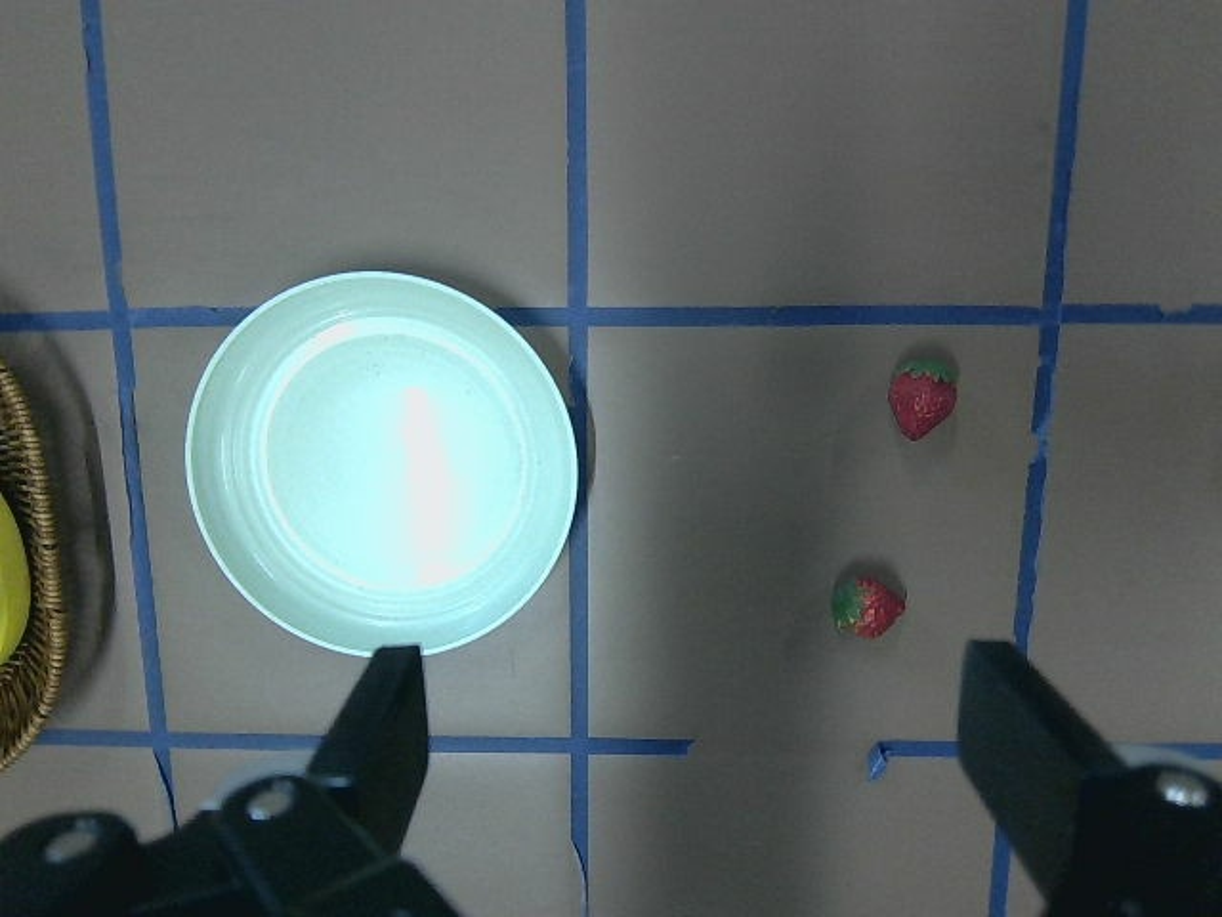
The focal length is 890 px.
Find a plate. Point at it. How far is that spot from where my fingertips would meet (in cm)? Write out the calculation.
Where the fingertips would meet: pixel (690, 672), depth ≈ 15.9 cm
Plate: pixel (382, 459), depth ≈ 46.6 cm
Ahead = object depth - fingertip depth = 46.6 - 15.9 = 30.7 cm
Right of the fingertips ≈ -13.8 cm
Down from the fingertips ≈ -3.6 cm
Distance = sqrt(ahead^2 + right^2 + down^2) = sqrt(30.7^2 + (-13.8)^2 + (-3.6)^2) = 33.9 cm
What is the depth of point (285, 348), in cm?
45.1
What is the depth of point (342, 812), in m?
0.107
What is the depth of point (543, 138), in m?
0.440
